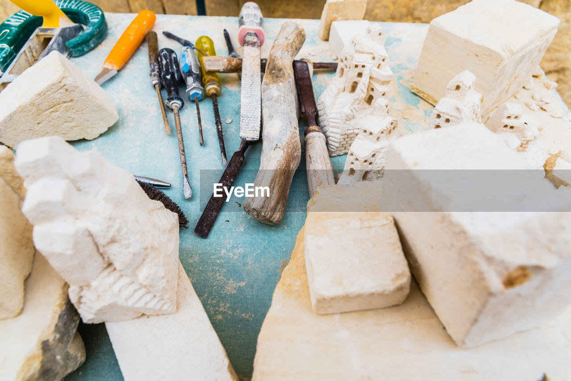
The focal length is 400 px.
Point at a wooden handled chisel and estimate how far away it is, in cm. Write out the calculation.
Location: (313, 131)
Edges: (300, 60), (321, 184)
Size in the image = √((321 − 300)² + (184 − 60)²) = 126 px
Actual size ≈ 16.6 cm
Depth = focal length × actual size ÷ size in the image = 400 × 16.6 ÷ 126 = 52.7 cm
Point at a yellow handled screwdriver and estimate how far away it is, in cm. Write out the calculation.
Location: (212, 87)
Edges: (203, 36), (225, 164)
Size in the image = √((225 − 203)² + (164 − 36)²) = 130 px
Actual size ≈ 20.1 cm
Depth = focal length × actual size ÷ size in the image = 400 × 20.1 ÷ 130 = 61.8 cm
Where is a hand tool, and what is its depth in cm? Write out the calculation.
Location: (278, 127)
Edges: (269, 223), (288, 21)
Size in the image = √((288 − 269)² + (223 − 21)²) = 203 px
Actual size ≈ 26.2 cm
Depth = focal length × actual size ÷ size in the image = 400 × 26.2 ÷ 203 = 51.6 cm
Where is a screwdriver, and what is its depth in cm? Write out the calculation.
Location: (175, 104)
Edges: (165, 47), (188, 198)
Size in the image = √((188 − 165)² + (198 − 47)²) = 153 px
Actual size ≈ 23.4 cm
Depth = focal length × actual size ÷ size in the image = 400 × 23.4 ÷ 153 = 61.2 cm
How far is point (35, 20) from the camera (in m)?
0.676
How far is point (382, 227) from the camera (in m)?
0.346
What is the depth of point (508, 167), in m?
0.303
